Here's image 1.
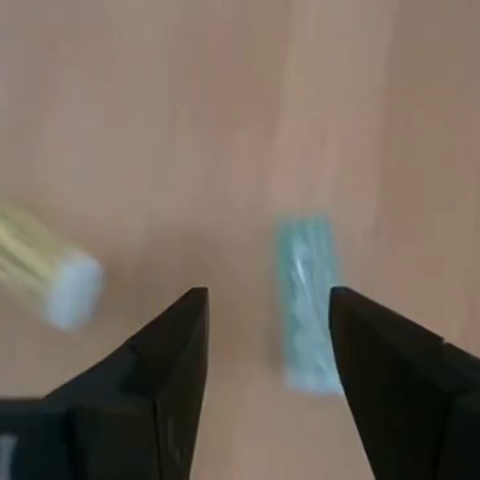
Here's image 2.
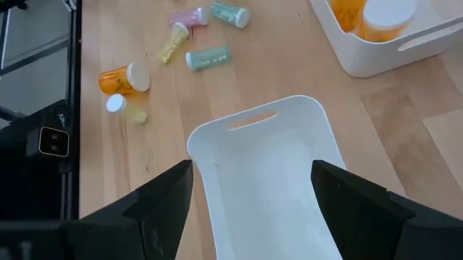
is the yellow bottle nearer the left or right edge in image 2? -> Right
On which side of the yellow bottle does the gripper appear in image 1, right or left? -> Right
